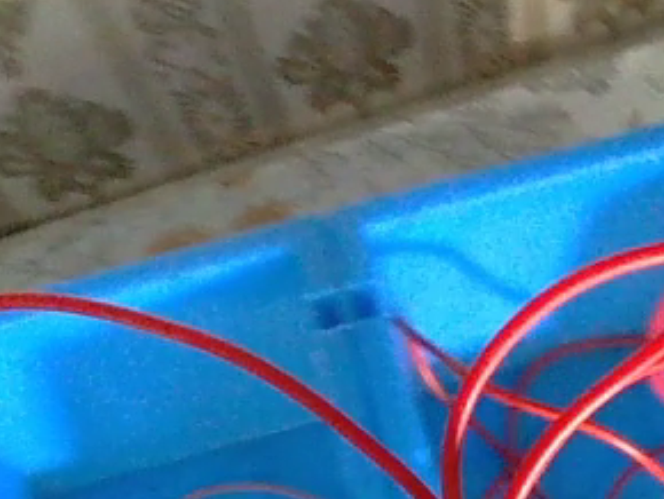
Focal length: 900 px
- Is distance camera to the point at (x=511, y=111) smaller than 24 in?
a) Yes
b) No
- a) Yes
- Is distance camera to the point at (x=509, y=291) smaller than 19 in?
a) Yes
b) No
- a) Yes
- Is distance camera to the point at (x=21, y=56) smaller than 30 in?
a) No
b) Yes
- b) Yes
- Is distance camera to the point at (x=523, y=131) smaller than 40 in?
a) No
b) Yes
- b) Yes
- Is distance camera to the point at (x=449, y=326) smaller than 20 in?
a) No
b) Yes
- b) Yes
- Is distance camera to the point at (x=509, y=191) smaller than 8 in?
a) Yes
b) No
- b) No
